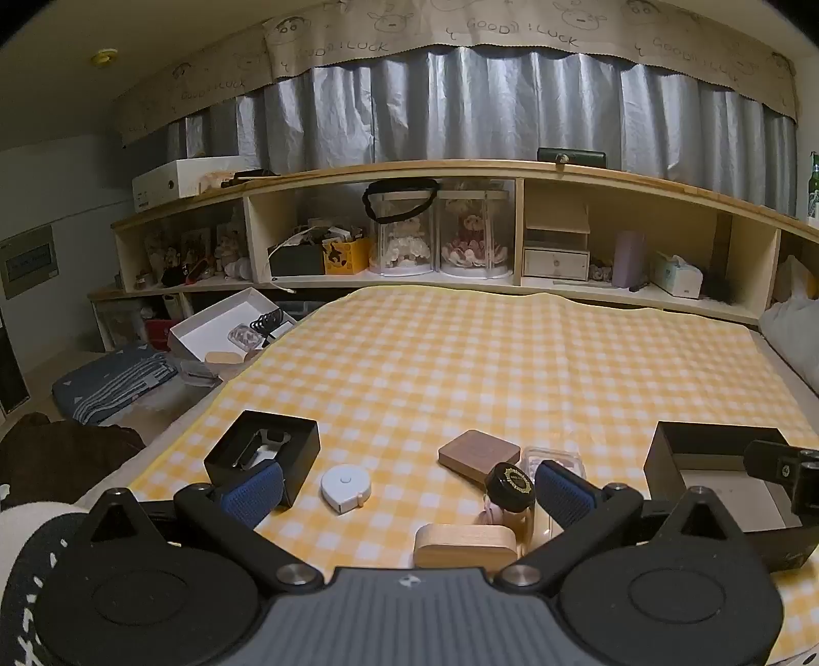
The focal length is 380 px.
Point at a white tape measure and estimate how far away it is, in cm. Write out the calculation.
Pixel: (346, 487)
Edges: (322, 497), (369, 477)
Size in pixels = sqrt((369 - 322)^2 + (497 - 477)^2) = 51 px
Physical size ≈ 5.2 cm
Distance from the camera = focal length * physical size / size in pixels = 380 * 5.2 / 51 = 38.7 cm
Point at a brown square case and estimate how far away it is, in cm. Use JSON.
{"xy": [479, 454], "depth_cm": 40.8}
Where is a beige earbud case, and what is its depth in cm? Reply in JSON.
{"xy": [465, 546], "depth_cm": 28.2}
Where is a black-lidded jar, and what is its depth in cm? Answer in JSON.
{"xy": [511, 487], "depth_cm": 31.3}
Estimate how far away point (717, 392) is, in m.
0.485
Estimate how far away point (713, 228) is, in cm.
79.6
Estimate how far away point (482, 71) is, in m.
0.833
